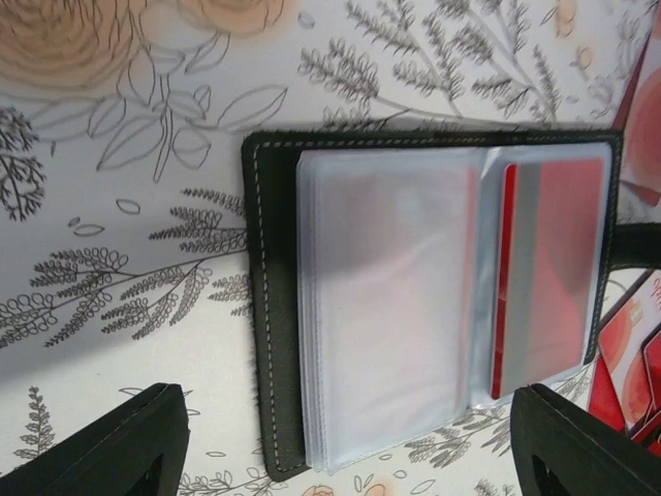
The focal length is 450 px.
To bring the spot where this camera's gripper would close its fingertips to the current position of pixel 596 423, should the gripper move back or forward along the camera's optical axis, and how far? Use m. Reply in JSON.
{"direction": "back", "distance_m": 0.025}

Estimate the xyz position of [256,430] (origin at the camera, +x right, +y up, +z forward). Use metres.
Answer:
(-0.022, -0.055, 0.136)

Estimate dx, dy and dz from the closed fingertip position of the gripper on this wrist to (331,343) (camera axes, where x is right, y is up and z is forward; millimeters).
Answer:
(-4, 7, 32)

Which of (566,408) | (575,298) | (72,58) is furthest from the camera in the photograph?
(575,298)

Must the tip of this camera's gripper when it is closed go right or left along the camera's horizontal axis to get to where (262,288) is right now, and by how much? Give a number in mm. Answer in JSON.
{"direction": "left", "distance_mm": 23}

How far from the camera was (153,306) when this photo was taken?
0.115m

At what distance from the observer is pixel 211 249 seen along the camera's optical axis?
0.119 metres

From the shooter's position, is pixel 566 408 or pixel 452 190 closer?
pixel 566 408

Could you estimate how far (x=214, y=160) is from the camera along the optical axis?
0.374 ft

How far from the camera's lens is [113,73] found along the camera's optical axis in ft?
0.330

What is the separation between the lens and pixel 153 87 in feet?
0.343

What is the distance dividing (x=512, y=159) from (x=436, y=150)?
2.9cm

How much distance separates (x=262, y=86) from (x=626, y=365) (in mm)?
219

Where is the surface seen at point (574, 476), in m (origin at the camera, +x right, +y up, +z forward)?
(0.038, -0.036, 0.069)

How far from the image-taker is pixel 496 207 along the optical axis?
0.475ft

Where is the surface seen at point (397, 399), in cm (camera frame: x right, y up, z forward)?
(2.1, -4.8, 14.2)

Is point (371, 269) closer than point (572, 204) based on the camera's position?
Yes

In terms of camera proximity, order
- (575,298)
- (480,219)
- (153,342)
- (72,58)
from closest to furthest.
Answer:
(72,58), (153,342), (480,219), (575,298)

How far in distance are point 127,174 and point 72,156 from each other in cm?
1.2

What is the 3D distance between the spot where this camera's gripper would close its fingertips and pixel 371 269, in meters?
0.044

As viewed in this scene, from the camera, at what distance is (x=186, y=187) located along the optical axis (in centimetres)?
11.3

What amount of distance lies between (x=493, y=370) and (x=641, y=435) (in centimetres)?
14.9

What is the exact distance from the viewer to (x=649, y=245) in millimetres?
186

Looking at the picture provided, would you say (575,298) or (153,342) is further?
(575,298)

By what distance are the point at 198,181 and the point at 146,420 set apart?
0.193ft

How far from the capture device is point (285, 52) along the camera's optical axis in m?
0.116

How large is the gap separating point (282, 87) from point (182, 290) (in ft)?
0.195
